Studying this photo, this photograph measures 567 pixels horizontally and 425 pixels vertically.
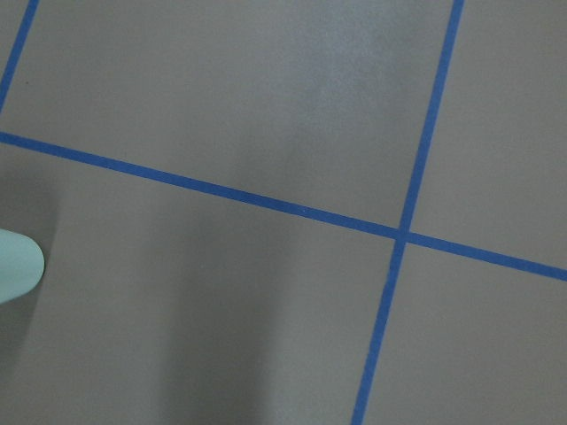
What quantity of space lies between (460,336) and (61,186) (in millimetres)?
389

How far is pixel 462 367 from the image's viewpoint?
1.194 feet

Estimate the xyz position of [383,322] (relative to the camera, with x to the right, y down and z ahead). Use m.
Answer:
(0.090, 0.101, 0.368)

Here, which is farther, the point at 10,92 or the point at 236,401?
the point at 10,92

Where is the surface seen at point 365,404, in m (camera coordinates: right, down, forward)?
(0.072, 0.172, 0.362)

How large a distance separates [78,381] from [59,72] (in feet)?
0.943

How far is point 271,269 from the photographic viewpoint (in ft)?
1.221

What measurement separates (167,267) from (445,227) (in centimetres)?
25.6

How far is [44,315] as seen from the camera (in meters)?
0.370

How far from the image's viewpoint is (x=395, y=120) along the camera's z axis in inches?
15.01

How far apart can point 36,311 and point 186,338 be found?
13.9 centimetres

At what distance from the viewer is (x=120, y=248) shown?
37.5 cm

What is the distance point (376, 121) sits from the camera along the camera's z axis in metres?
0.381

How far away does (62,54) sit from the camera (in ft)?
1.278

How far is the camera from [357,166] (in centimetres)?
37.9

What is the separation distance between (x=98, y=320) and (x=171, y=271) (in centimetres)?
7.8

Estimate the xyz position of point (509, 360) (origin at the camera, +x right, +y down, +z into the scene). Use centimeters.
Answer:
(20.2, 13.4, 36.4)

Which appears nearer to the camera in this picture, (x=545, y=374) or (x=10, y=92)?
(x=545, y=374)

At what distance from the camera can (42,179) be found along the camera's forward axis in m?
0.380

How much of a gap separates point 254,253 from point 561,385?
298 millimetres
